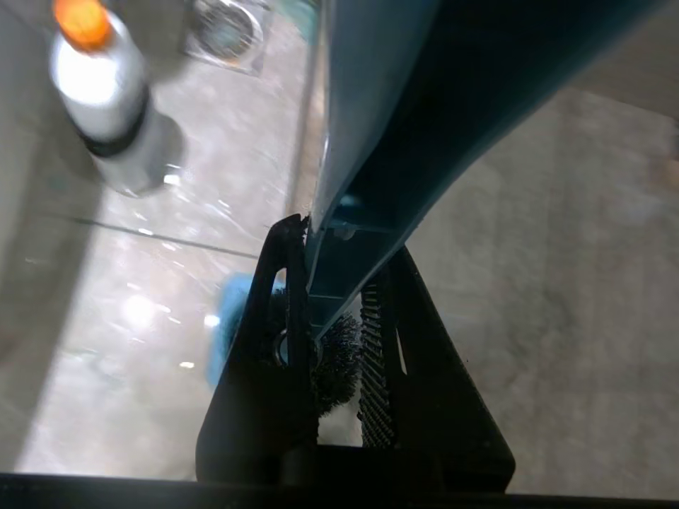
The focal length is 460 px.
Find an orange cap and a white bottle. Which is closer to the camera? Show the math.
Orange cap: pixel (76, 29), depth ~ 28.4 cm
White bottle: pixel (98, 76), depth ~ 31.8 cm
Compare the depths: 28.4 < 31.8
Closer to the camera: orange cap
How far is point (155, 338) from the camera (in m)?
0.526
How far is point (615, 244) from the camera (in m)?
0.650
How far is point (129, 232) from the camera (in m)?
0.539
